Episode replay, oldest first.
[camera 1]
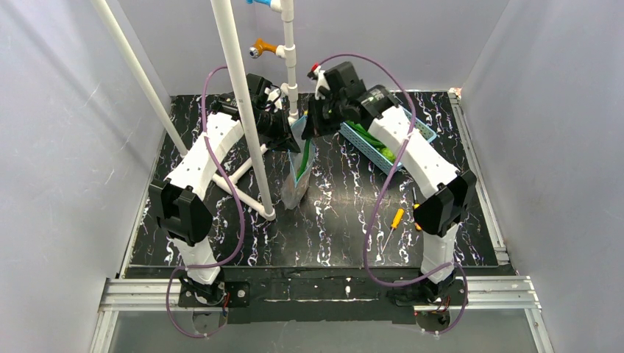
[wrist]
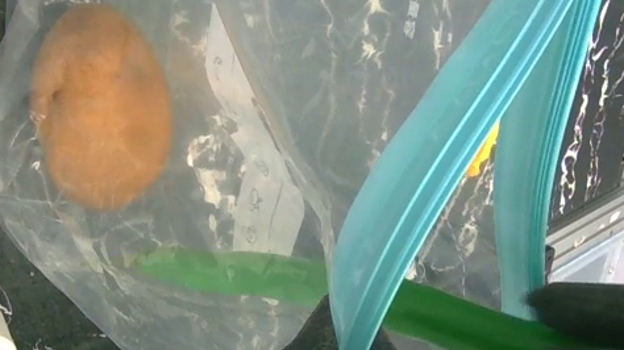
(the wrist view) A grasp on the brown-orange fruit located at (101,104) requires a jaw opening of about 69 mm.
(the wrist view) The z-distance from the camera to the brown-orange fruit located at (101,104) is 280 mm.
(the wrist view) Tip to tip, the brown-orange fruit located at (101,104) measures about 105 mm.
